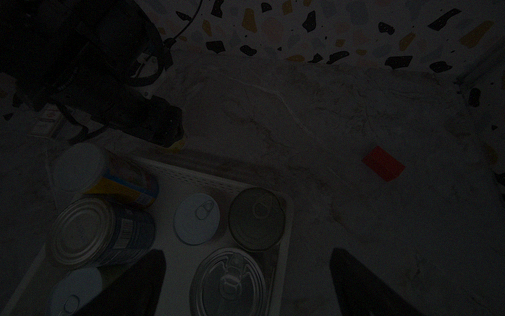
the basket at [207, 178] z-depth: 28.2 centimetres
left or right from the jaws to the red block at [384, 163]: right
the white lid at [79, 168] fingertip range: 26.2 centimetres
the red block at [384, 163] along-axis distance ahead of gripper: 22.8 centimetres
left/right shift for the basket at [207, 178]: left: 6.8 centimetres
